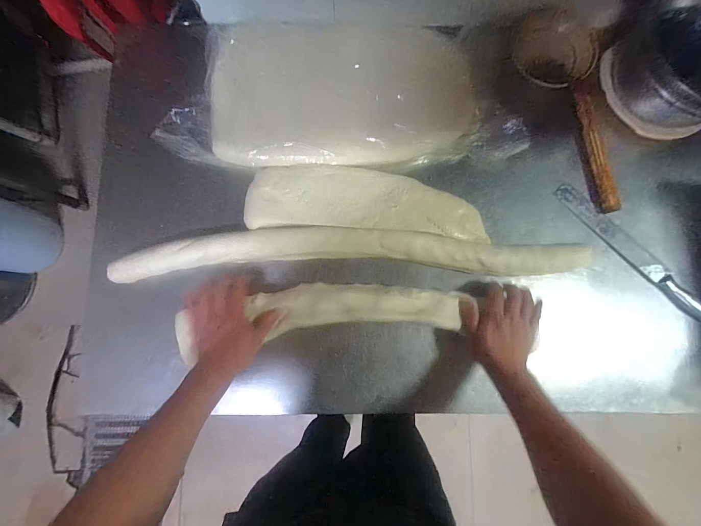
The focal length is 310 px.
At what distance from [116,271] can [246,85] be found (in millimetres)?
411

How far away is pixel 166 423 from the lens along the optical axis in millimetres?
392

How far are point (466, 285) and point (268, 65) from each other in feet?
1.844

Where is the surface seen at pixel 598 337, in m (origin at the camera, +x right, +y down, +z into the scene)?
(0.468, 0.141, 0.585)

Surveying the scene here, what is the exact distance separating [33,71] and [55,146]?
11.64 inches

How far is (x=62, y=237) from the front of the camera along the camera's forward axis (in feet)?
4.546

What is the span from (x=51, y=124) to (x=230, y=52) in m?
1.345

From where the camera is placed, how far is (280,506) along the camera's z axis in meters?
0.559

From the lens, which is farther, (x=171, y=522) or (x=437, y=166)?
(x=171, y=522)

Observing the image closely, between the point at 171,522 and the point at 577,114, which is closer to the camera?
the point at 577,114

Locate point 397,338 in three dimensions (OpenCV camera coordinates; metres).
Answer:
(0.088, 0.141, 0.582)

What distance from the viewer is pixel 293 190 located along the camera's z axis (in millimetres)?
577

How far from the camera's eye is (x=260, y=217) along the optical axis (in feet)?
1.903

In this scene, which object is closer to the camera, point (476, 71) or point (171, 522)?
point (476, 71)

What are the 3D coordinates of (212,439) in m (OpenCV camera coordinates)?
(-0.589, 0.751, 1.321)

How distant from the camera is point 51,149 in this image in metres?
1.342

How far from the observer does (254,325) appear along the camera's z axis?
52.3cm

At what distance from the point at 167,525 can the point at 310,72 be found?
162.1 cm

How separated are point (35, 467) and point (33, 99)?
1.459 meters

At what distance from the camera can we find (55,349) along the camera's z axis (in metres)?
1.268

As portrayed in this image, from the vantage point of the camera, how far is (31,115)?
1.285 metres
